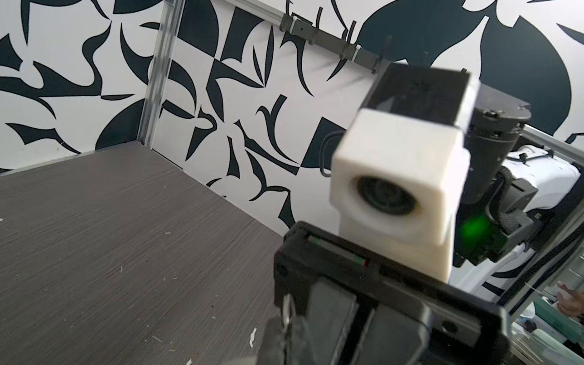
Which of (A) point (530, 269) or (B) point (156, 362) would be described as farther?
(A) point (530, 269)

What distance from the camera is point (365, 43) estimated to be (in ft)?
2.15

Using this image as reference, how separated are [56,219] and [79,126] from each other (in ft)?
0.85

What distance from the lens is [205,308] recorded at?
0.53 m

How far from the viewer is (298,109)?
2.457 feet

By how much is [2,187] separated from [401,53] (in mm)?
822

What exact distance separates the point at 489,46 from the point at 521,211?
0.47 metres

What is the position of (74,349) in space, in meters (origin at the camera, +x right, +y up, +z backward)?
(-0.282, -0.201, -0.398)

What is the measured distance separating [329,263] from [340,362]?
0.04 meters

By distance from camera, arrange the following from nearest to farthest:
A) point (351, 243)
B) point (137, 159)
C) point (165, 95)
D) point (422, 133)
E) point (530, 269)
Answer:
point (422, 133)
point (351, 243)
point (530, 269)
point (137, 159)
point (165, 95)

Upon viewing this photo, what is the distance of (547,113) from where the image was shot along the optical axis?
1.938ft

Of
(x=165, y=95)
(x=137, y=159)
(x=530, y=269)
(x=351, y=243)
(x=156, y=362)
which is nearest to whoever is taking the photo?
(x=351, y=243)

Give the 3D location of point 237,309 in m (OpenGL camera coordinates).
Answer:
(-0.097, -0.210, -0.553)

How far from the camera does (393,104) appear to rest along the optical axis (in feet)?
0.29

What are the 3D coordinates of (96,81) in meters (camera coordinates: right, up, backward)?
(-0.465, 0.225, -0.694)

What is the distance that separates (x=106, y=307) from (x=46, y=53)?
0.47 meters

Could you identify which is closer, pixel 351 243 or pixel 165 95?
pixel 351 243

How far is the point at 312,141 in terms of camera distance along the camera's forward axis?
758 millimetres

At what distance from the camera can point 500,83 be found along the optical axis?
60.2 cm

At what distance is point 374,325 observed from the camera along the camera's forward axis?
0.392 feet

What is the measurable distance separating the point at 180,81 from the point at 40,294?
0.59m

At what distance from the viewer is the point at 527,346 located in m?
0.70

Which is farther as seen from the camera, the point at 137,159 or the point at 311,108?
the point at 137,159
